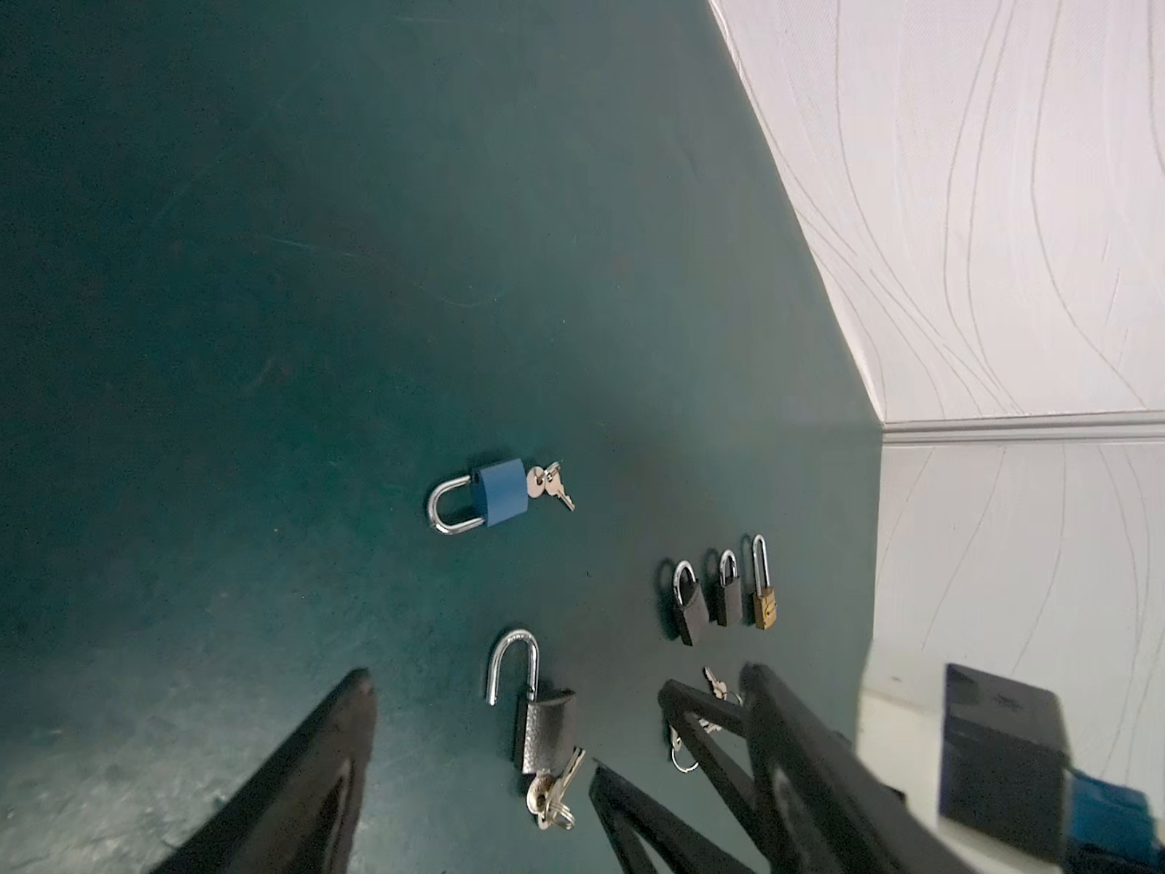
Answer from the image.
> What gripper opening do I need for the blue padlock at (499, 481)?
2.2 cm.
> In the real world, how long is the blue padlock at (499, 481)?
4.6 cm.
> distance from the key at (553, 471) to the black padlock at (732, 608)?
21.7 cm.
